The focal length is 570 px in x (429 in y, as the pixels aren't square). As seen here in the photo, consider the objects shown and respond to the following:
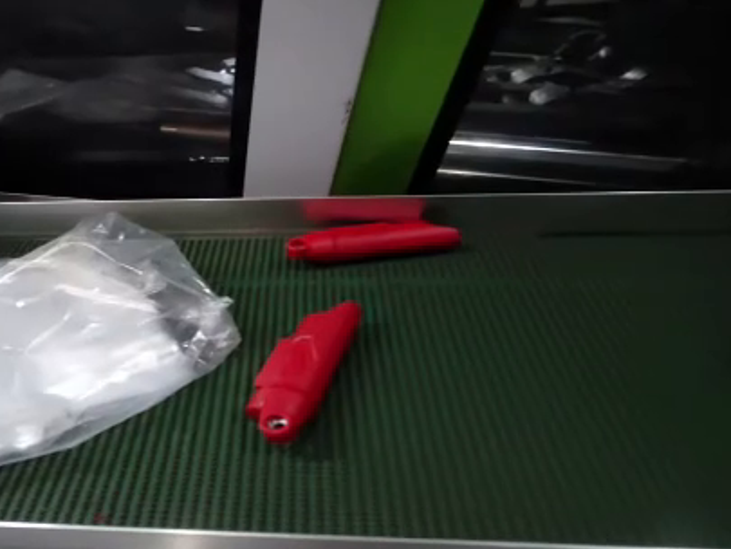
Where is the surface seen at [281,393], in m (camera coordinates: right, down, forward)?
(-0.045, 0.084, 0.298)

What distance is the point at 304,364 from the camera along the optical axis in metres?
0.313

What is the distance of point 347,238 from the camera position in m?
0.425

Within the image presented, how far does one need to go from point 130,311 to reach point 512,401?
0.512 metres

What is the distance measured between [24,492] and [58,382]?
0.256 ft

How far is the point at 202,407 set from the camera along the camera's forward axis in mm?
312

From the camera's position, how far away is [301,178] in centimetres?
52.0

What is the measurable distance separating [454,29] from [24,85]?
57.2 centimetres

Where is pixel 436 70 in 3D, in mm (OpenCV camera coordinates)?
(52, -214, 488)

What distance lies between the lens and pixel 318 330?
33.6cm

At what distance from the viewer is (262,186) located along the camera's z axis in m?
0.521

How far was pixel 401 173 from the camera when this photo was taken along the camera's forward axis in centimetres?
56.9

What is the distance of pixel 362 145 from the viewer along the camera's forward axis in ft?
1.770

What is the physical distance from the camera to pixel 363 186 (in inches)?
22.62

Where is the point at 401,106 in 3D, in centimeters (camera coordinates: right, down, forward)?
(2.6, -18.7, 50.8)
